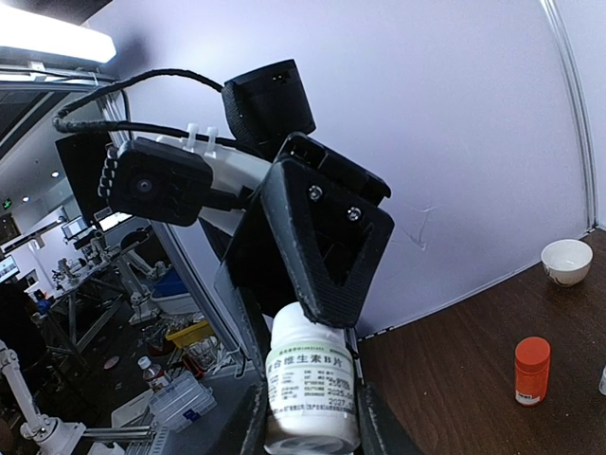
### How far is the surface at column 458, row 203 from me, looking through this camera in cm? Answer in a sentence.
That's 64.8 cm.

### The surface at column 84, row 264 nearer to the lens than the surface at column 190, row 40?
No

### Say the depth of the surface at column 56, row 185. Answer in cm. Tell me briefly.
Approximately 338.6 cm.

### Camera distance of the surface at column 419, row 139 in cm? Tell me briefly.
Approximately 60.9 cm.

